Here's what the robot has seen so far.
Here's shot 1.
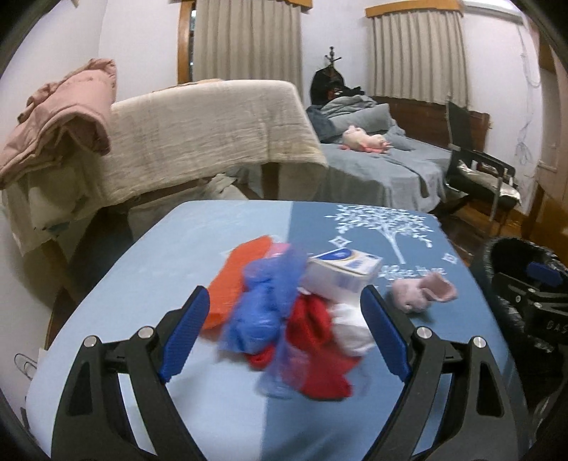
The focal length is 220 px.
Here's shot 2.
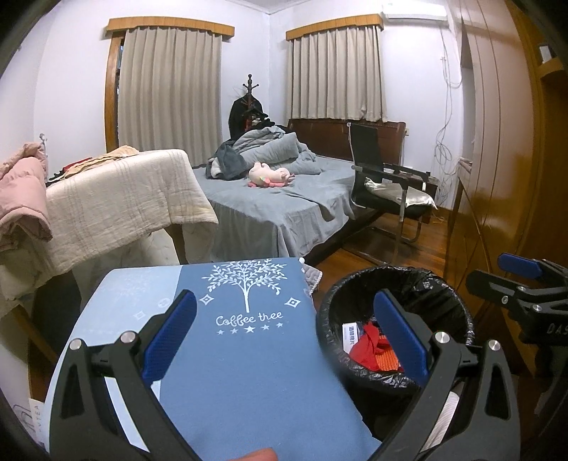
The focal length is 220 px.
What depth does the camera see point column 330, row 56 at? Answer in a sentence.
In this image, the depth of point column 330, row 56 is roughly 2244 mm.

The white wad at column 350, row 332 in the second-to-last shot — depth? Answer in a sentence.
The white wad at column 350, row 332 in the second-to-last shot sits 145 mm from the camera.

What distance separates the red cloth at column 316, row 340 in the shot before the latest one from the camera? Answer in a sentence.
The red cloth at column 316, row 340 in the shot before the latest one lies at roughly 156 mm from the camera.

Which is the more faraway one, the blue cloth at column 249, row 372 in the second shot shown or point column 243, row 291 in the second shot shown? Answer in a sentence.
Comparing point column 243, row 291 in the second shot shown and the blue cloth at column 249, row 372 in the second shot shown, the more distant object is point column 243, row 291 in the second shot shown.

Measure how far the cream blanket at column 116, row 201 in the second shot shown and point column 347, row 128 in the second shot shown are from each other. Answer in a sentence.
The segment joining the cream blanket at column 116, row 201 in the second shot shown and point column 347, row 128 in the second shot shown has a length of 2754 mm.

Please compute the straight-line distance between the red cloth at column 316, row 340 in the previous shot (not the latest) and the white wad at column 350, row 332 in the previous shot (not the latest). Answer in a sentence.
Between the red cloth at column 316, row 340 in the previous shot (not the latest) and the white wad at column 350, row 332 in the previous shot (not the latest), the distance is 28 mm.

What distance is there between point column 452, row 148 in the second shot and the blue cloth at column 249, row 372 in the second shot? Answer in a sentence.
Taking depth into account, point column 452, row 148 in the second shot and the blue cloth at column 249, row 372 in the second shot are 2769 mm apart.

